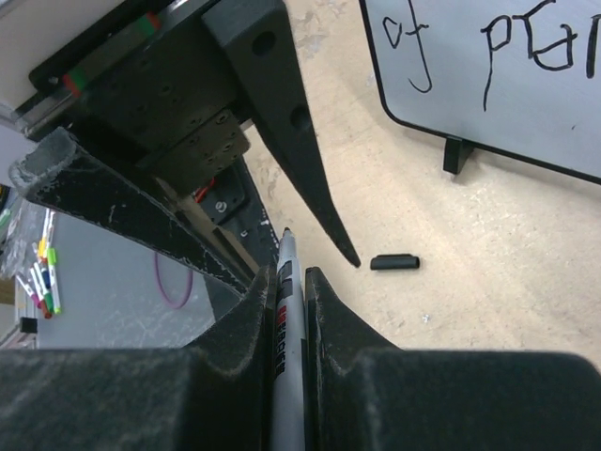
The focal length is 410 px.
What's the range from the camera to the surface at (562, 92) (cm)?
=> 24.7 cm
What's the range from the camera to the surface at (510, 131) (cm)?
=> 29.5 cm
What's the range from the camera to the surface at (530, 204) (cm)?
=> 31.2 cm
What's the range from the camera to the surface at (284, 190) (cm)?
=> 46.6 cm
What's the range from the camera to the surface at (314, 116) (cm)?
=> 47.1 cm
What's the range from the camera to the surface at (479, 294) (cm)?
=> 31.5 cm
